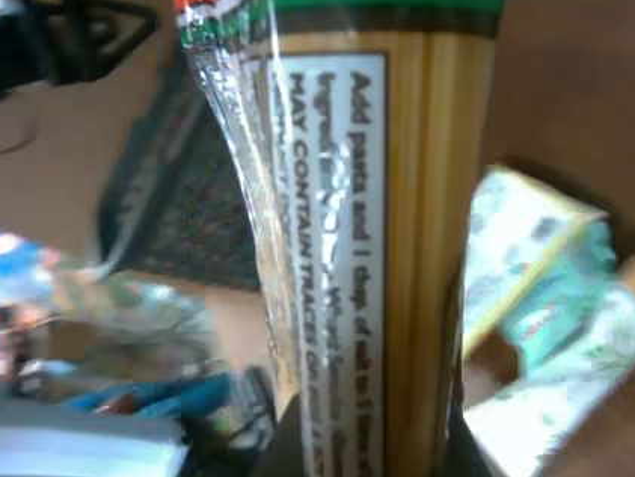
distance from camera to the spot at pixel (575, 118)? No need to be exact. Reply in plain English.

The z-distance from the camera to the spot at pixel (575, 118) is 48cm.

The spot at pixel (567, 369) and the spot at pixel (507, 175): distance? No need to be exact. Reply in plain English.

A string stretched from the spot at pixel (567, 369) to the spot at pixel (507, 175) would measure 21cm.

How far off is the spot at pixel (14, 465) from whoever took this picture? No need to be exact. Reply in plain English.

The estimated depth of the spot at pixel (14, 465) from the camera is 47cm.

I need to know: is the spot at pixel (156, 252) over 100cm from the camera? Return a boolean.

false

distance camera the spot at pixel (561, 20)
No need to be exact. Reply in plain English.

Along the camera's viewing axis, the spot at pixel (561, 20) is 54cm out.

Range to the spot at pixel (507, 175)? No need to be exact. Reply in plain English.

In this image, the depth of the spot at pixel (507, 175) is roughly 49cm.

